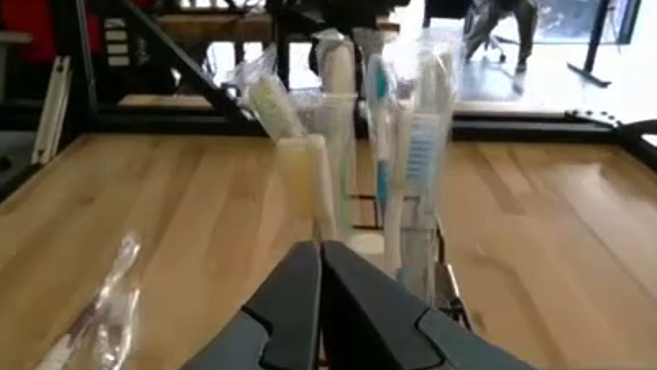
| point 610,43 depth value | 172.8 in |
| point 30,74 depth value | 80.3 in |
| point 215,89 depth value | 27.4 in |
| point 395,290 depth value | 3.3 in |
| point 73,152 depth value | 25.4 in |
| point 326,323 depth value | 3.7 in |
